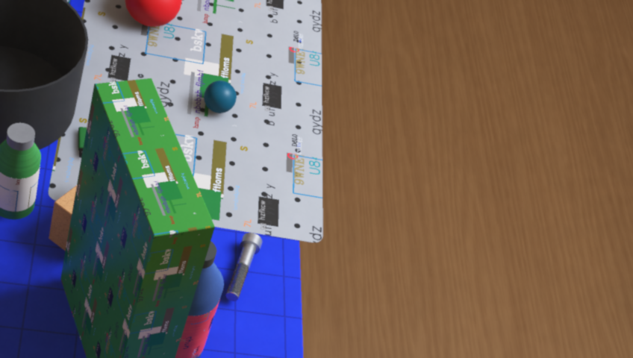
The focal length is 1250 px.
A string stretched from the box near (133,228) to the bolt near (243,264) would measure 0.35 meters.
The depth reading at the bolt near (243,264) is 1.47 meters.
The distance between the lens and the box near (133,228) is 1.14 meters.
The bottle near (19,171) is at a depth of 1.40 meters.
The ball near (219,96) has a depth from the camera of 1.62 meters.
